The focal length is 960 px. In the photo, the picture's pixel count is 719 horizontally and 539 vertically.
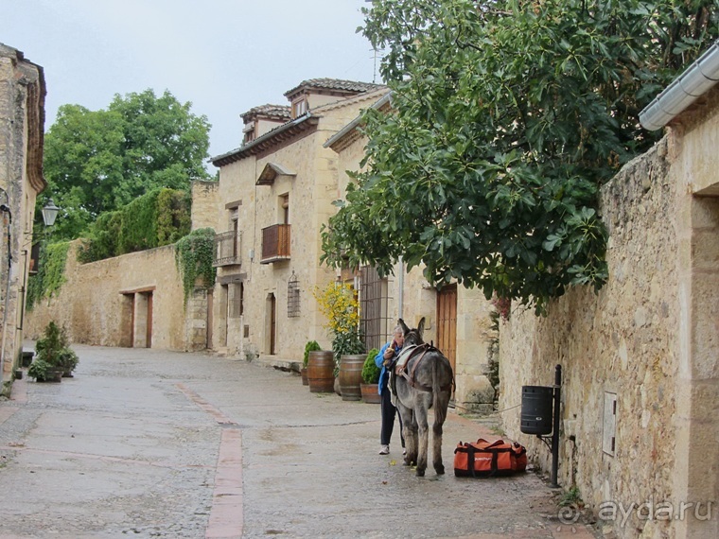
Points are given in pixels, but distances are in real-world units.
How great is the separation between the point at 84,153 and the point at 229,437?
137 feet

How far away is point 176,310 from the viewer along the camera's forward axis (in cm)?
3522

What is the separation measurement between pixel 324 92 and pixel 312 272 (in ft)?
21.3

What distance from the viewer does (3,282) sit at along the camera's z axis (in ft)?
47.0

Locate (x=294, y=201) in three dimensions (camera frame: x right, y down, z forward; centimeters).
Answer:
(-183, -191, 2717)

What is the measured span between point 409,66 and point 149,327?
3146 cm

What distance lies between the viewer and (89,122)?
5128 centimetres

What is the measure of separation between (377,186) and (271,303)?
21.5m

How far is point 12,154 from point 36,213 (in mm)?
34650

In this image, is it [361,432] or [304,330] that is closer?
[361,432]

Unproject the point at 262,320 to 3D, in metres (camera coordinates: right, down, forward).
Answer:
(-2.94, 1.54, 29.27)

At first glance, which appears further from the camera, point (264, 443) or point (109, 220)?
point (109, 220)

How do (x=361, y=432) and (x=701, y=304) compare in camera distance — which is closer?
(x=701, y=304)

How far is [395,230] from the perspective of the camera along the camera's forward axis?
7793 millimetres

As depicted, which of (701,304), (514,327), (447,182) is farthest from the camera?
(514,327)

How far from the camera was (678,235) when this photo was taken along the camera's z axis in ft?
17.9

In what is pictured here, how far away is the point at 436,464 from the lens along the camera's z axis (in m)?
9.12

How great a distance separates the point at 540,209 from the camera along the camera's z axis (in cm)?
731

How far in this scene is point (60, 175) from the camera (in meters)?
50.9

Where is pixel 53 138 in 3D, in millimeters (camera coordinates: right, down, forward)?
(-16117, -6900, 50750)

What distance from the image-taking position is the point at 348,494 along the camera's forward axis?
27.0ft

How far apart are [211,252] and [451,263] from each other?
27190mm

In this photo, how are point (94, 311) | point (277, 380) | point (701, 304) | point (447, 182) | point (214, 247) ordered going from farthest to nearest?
point (94, 311), point (214, 247), point (277, 380), point (447, 182), point (701, 304)
